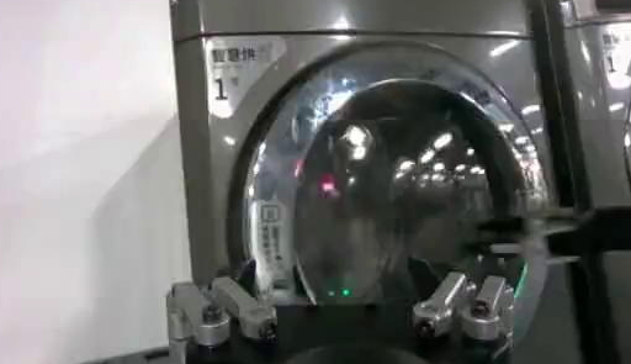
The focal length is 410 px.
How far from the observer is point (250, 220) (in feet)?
1.889

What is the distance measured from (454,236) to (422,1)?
0.436 m

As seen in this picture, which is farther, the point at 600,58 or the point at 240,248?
the point at 600,58

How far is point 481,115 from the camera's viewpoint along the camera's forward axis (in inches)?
28.11

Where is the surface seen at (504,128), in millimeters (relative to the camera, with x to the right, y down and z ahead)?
(337, -95, 719)

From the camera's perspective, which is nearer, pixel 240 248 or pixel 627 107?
pixel 240 248

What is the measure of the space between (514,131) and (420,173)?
0.606 ft

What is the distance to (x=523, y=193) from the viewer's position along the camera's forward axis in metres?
0.723

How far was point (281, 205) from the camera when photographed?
58.4 cm

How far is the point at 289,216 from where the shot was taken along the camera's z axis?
582 millimetres

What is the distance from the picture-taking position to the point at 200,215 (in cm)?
62.6

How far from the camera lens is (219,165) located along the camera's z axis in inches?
24.29

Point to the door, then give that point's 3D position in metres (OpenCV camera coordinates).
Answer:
[292,152], at (-0.034, -0.044, 0.609)

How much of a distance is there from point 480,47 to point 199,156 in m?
0.560

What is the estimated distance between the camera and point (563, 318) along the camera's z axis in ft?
2.614

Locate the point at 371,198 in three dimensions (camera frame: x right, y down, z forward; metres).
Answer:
(0.097, 0.027, 0.703)

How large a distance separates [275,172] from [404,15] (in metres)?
0.391
